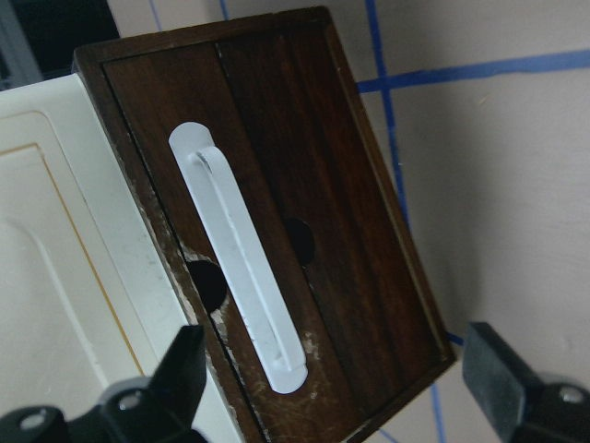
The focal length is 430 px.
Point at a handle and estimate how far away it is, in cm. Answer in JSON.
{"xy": [206, 170], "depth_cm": 28.7}
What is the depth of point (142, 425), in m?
0.09
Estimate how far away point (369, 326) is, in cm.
36.3
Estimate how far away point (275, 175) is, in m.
0.33
